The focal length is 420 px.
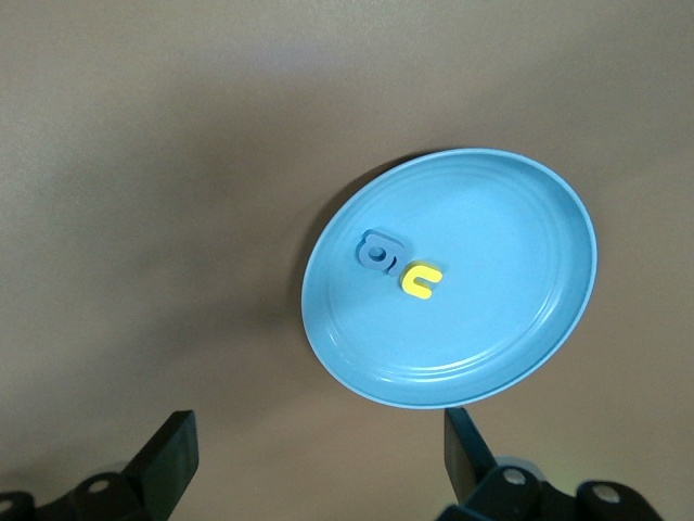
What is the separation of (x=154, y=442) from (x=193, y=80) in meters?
0.184

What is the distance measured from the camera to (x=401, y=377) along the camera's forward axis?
32.3 centimetres

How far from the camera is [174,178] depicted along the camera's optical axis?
9.77 inches

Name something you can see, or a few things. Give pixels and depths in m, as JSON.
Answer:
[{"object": "yellow letter", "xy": [422, 280], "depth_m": 0.291}]

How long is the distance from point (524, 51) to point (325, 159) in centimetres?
12.7

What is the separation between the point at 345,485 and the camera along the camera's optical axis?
39.3 cm

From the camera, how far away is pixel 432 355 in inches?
12.67

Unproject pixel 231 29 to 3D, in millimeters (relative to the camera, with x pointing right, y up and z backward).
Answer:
(-61, 121, -216)

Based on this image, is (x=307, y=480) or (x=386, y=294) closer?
(x=386, y=294)

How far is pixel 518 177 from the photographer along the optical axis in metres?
0.257

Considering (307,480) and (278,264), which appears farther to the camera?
(307,480)

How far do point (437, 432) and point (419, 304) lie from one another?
0.143m

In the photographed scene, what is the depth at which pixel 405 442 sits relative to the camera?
374 mm

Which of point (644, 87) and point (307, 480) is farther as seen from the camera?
point (307, 480)

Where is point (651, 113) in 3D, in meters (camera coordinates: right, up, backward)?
(0.187, 0.092, -0.257)

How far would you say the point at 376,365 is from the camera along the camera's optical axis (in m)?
0.316

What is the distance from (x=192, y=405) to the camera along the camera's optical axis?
0.329 m
